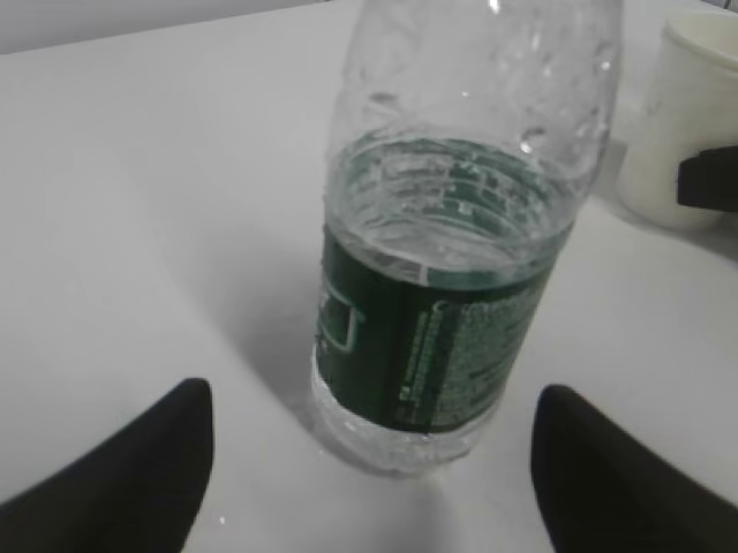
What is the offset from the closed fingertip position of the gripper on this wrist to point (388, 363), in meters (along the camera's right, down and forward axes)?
(0.002, -0.007, 0.014)

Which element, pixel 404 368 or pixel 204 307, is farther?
pixel 204 307

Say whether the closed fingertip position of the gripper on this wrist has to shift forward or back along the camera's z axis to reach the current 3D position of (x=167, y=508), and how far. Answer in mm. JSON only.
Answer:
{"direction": "back", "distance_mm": 25}

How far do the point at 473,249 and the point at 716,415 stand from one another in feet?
0.457

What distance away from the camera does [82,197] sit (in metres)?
0.261

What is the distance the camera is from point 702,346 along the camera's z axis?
22.6 cm

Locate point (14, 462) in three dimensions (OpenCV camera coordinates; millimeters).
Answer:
(-99, 57, 160)

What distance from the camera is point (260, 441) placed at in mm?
173

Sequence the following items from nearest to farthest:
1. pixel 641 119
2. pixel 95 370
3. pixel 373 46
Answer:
pixel 95 370, pixel 641 119, pixel 373 46

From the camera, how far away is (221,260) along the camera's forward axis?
0.237 m

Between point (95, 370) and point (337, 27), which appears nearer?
point (95, 370)

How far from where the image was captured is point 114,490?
77 millimetres

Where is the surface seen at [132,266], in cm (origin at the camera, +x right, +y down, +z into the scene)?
(-9.5, 0.4, 22.8)

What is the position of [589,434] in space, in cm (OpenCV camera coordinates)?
(3.7, 3.0, 9.5)

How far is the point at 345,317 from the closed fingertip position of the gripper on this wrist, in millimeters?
24

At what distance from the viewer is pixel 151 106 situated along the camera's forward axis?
1.113 feet

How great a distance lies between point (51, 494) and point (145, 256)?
0.554 feet

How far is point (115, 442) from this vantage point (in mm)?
90

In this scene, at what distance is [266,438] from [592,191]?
0.227 m

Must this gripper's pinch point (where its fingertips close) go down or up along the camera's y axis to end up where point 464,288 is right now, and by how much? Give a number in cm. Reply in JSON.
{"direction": "up", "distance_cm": 2.5}

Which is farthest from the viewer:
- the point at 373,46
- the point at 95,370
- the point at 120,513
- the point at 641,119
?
the point at 373,46

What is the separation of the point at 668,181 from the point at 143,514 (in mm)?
271

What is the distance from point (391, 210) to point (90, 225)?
0.579 ft

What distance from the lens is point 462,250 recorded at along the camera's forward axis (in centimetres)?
11.9

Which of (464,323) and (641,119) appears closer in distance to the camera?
(464,323)

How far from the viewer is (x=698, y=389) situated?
20.7 cm

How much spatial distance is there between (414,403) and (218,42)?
376 mm
